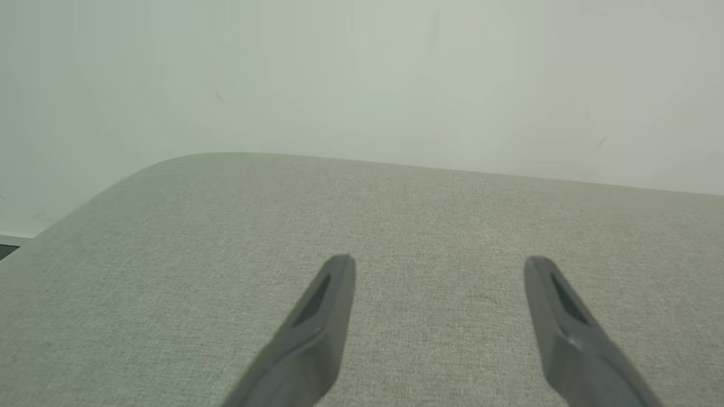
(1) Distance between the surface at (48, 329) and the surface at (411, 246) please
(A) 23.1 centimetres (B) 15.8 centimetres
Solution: (A) 23.1 centimetres
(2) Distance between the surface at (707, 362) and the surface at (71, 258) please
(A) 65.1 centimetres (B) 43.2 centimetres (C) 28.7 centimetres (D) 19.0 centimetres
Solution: (B) 43.2 centimetres
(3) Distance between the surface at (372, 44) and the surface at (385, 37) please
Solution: 2.1 centimetres.
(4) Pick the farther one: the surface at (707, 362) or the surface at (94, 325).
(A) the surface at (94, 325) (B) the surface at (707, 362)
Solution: (A) the surface at (94, 325)
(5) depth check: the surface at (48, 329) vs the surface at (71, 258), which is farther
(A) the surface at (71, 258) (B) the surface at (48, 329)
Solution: (A) the surface at (71, 258)
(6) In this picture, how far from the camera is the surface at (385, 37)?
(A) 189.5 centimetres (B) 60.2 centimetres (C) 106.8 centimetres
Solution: (B) 60.2 centimetres
